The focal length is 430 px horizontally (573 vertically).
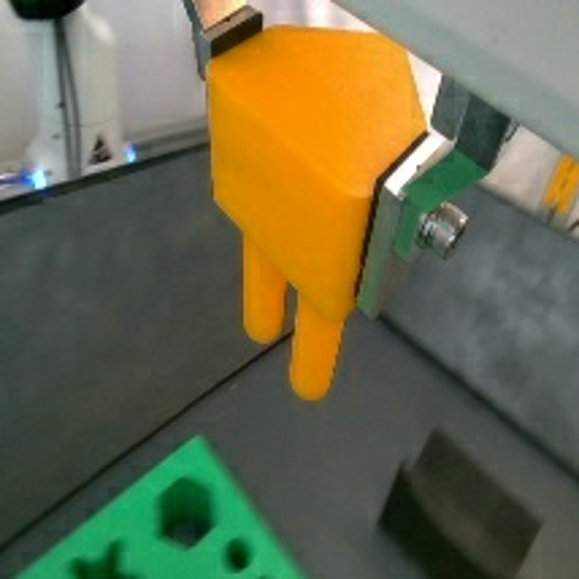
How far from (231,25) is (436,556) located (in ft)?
1.270

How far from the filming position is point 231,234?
539 mm

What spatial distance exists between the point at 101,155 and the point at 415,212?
0.595m

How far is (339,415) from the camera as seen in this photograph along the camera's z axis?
516 millimetres

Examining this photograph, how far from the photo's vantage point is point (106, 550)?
323mm

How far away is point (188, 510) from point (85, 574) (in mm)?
97

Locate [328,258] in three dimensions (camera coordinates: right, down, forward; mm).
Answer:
(11, -7, 126)

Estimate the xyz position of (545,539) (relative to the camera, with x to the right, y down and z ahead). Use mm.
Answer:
(271, 200, 454)

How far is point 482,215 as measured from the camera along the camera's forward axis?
625 millimetres

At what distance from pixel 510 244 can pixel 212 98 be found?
0.570m

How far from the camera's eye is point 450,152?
0.103 metres

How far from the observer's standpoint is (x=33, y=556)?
355mm

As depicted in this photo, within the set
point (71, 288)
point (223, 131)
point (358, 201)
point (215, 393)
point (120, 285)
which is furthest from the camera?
point (215, 393)

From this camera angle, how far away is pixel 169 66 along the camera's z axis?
1001mm

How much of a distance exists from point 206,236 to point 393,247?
423 millimetres

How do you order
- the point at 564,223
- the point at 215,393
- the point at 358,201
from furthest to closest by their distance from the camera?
the point at 564,223, the point at 215,393, the point at 358,201

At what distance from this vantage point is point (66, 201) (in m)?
0.418

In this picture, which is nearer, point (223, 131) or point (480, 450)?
point (223, 131)

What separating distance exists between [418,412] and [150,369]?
32.9 centimetres

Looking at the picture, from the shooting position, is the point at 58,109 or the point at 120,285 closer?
the point at 120,285

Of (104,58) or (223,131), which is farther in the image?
(104,58)

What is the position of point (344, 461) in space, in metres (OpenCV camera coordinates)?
(0.062, 0.144, 0.474)

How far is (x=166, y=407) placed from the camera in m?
0.461
